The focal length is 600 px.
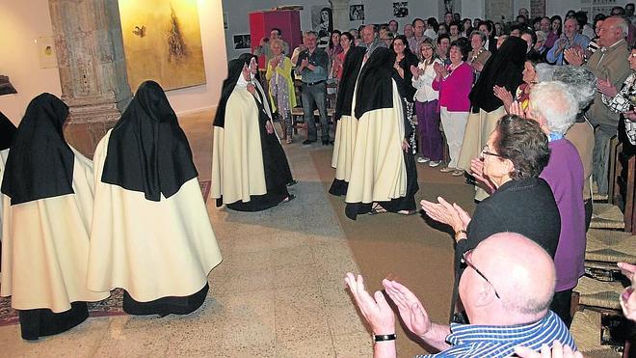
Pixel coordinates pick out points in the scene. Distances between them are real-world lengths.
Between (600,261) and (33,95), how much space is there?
31.6ft

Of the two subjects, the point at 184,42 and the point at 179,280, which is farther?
the point at 184,42

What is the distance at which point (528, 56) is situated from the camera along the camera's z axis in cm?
561

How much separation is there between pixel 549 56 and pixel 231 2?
10.7 meters

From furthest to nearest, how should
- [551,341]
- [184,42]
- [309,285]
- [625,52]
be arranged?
[184,42]
[625,52]
[309,285]
[551,341]

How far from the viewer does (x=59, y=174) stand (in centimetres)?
430

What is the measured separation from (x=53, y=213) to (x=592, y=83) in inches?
151

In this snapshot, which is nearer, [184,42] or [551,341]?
[551,341]

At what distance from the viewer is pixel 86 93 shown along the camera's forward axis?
777 centimetres

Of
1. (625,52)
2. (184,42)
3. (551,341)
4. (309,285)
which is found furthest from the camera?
(184,42)

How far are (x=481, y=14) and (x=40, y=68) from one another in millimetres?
12373

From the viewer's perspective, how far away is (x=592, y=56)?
6.53m

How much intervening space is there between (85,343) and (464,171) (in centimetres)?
503

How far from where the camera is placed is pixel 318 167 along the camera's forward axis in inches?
353

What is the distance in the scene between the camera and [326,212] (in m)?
6.89

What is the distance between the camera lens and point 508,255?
181 centimetres

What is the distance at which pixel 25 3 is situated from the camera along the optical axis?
9992 mm

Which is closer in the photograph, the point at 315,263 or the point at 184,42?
the point at 315,263

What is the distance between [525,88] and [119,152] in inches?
136

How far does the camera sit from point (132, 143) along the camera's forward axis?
4.36 metres

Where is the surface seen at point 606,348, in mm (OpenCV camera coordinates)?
(1457, 856, 3053)

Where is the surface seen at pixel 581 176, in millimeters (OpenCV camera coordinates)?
(1390, -15, 3189)

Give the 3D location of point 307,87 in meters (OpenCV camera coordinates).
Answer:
(-0.17, -1.54, 10.17)
